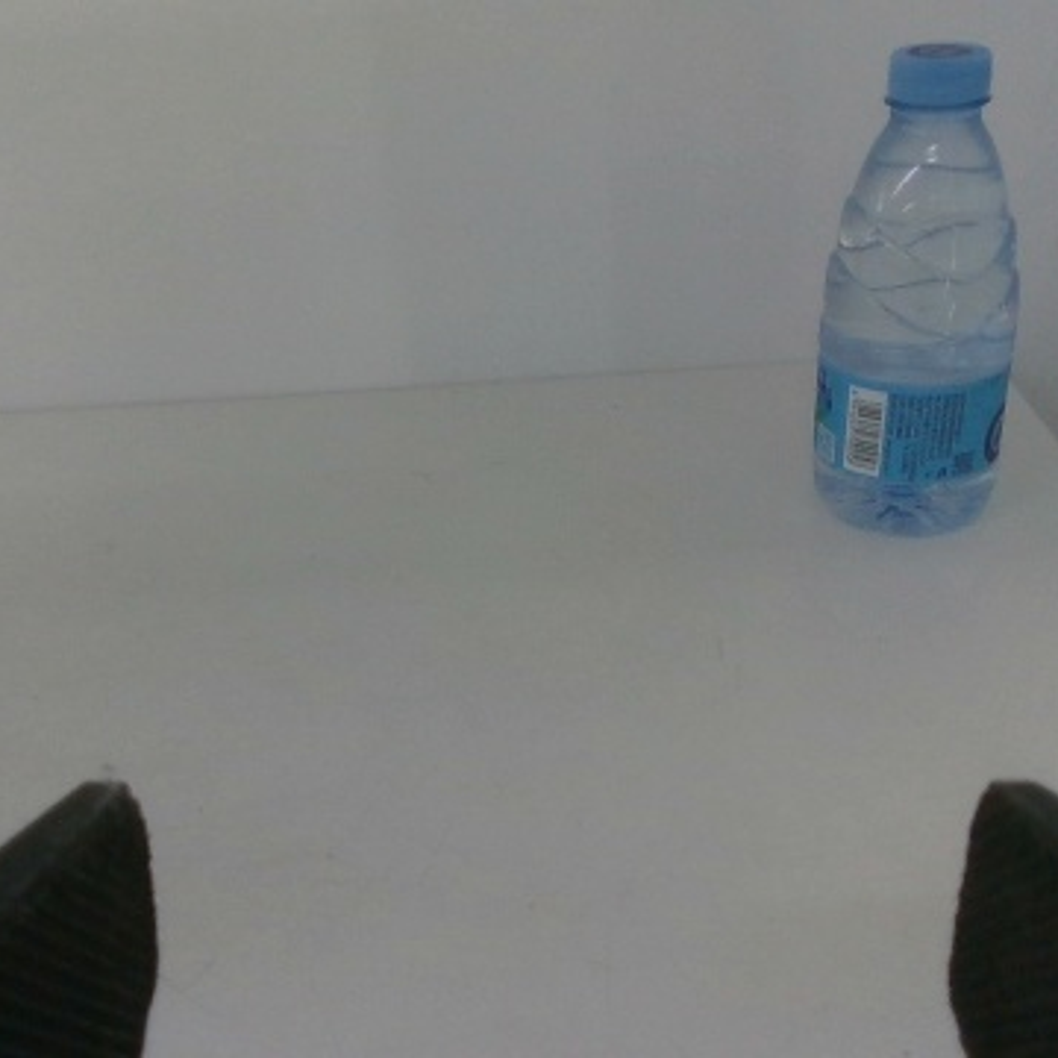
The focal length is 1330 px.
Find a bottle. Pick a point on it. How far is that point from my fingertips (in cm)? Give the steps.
Where the fingertips would meet: at (559, 880), depth ≈ 11.9 cm
Bottle: at (918, 280), depth ≈ 43.6 cm
Ahead = object depth - fingertip depth = 43.6 - 11.9 = 31.7 cm
Right of the fingertips ≈ 13.5 cm
Down from the fingertips ≈ -11.2 cm
Distance = √(ahead² + right² + down²) = √(31.7² + 13.5² + (-11.2)²) = 36.2 cm
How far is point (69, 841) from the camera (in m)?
0.101
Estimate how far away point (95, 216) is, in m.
0.601
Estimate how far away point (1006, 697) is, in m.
0.406
